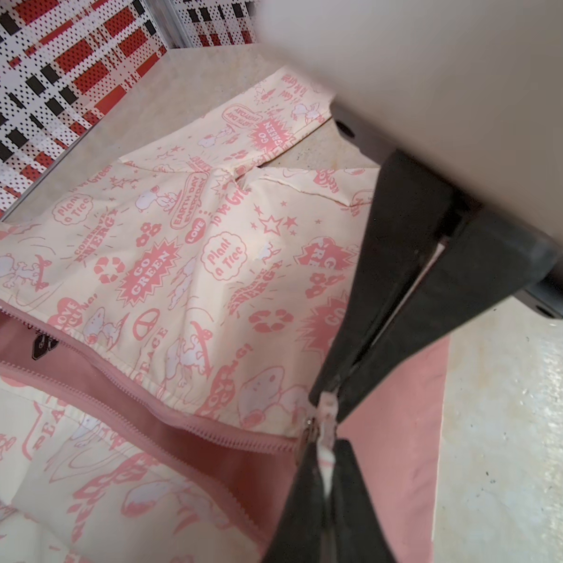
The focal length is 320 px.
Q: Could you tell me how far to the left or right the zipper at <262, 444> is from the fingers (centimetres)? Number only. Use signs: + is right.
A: -4.4
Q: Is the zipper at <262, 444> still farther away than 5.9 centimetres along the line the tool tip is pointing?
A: Yes.
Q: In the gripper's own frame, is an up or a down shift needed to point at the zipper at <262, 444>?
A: down
